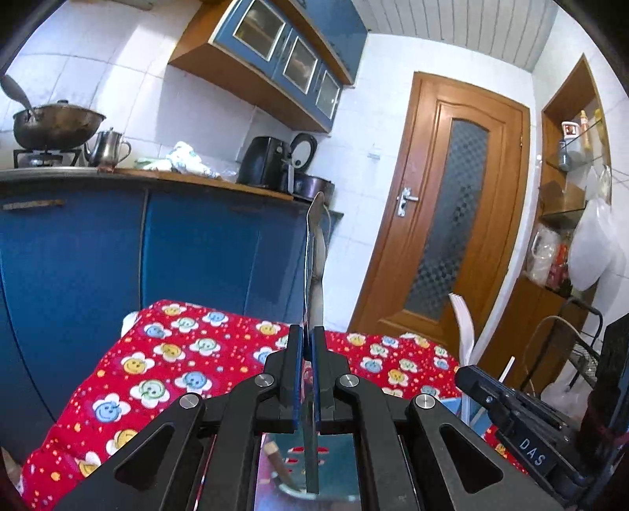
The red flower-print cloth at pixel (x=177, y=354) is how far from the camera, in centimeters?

approx. 25.8 cm

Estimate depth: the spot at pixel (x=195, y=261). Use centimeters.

approx. 65.5 cm

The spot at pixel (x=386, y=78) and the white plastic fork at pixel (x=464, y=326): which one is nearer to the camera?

the white plastic fork at pixel (x=464, y=326)

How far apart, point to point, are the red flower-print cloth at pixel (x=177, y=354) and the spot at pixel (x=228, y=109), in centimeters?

approx. 125.9 cm

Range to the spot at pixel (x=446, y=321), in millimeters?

approx. 1321 mm

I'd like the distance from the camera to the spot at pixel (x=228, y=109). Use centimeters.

approx. 103.4 cm

